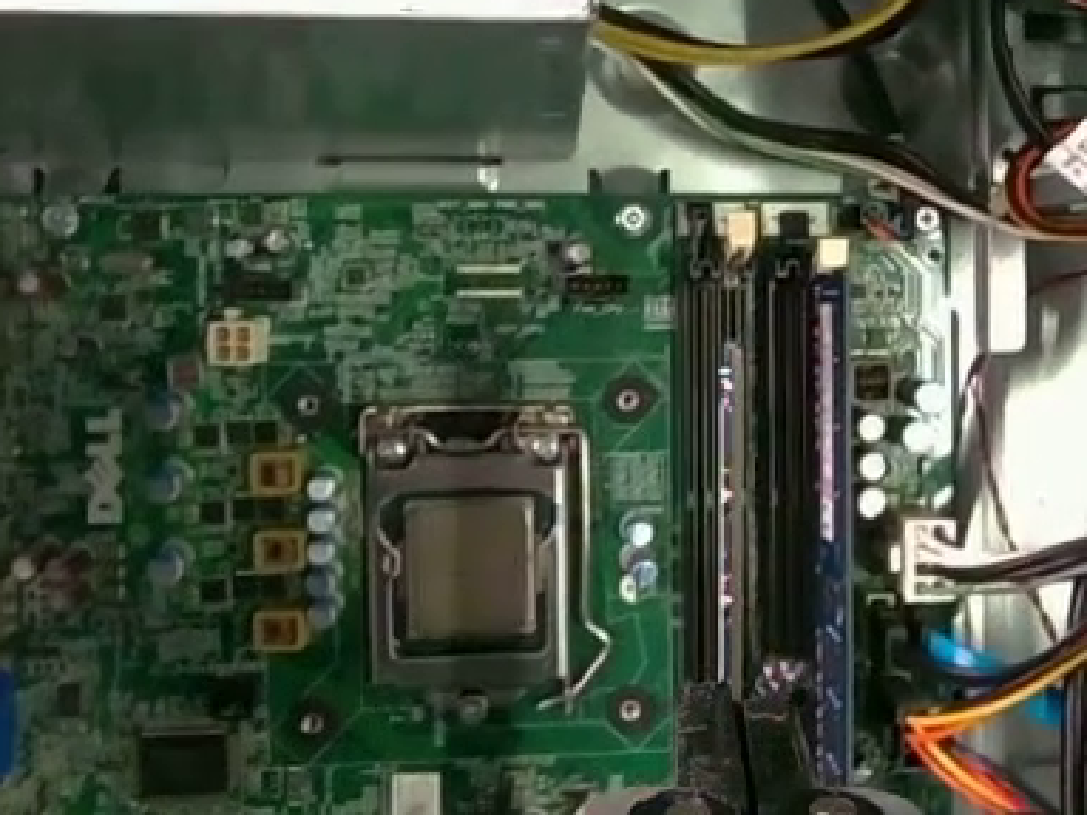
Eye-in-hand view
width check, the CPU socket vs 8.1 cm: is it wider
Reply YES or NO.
NO
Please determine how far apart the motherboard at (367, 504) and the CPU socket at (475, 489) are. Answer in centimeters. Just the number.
2.5
